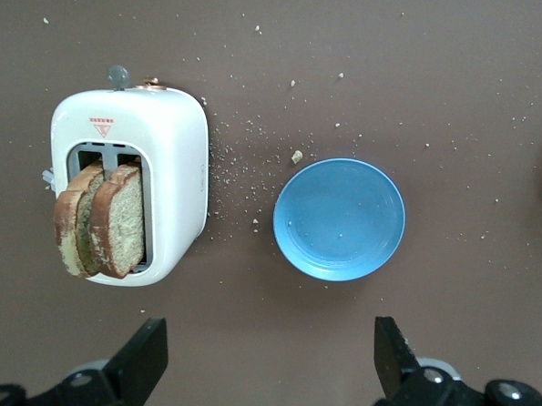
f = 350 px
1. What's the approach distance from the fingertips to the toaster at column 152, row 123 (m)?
0.201 metres
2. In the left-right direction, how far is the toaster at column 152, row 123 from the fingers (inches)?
left by 5.2 inches
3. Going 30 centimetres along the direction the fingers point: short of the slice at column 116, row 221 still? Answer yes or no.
no
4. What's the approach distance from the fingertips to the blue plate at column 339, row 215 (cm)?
38.0 centimetres
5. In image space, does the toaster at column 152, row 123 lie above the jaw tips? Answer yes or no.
yes
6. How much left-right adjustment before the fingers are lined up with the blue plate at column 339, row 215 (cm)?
right by 7.8 centimetres
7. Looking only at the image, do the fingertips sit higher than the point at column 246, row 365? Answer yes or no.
yes
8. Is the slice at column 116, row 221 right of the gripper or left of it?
left
